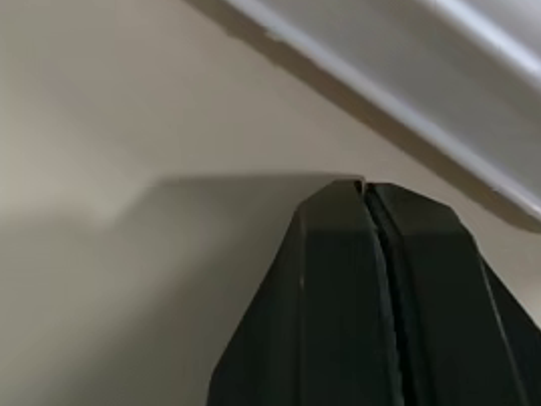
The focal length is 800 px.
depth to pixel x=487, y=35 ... 2.8 inches
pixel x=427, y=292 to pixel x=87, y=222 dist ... 1.6 inches
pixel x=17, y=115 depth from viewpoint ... 3.4 inches
